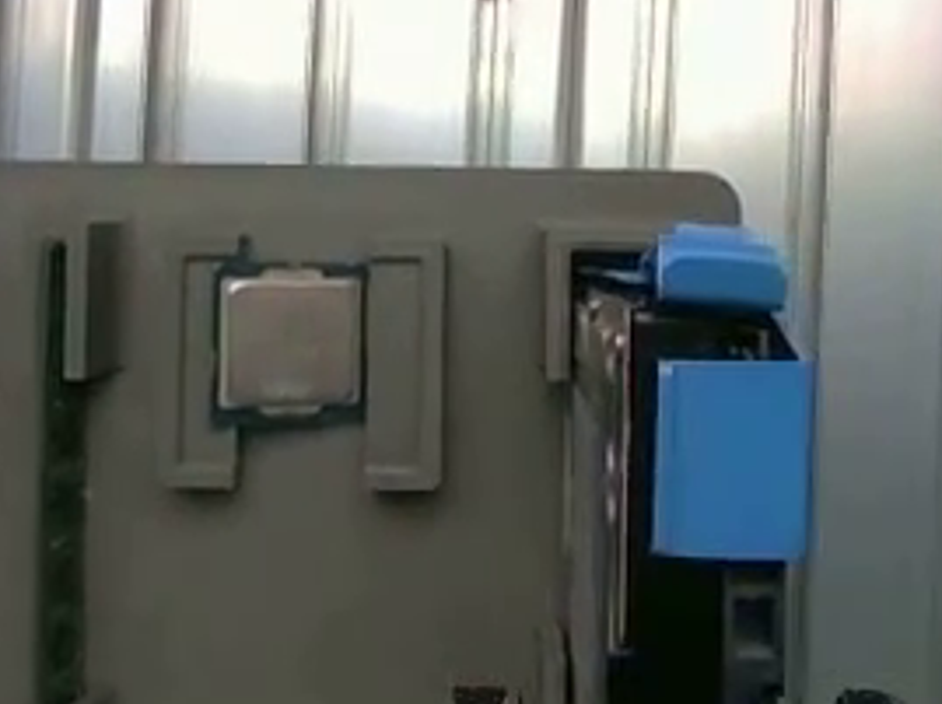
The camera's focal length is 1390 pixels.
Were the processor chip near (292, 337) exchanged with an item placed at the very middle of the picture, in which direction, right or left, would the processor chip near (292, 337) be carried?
right
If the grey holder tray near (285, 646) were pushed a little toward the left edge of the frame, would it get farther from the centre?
yes
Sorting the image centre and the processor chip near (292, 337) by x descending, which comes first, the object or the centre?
the centre
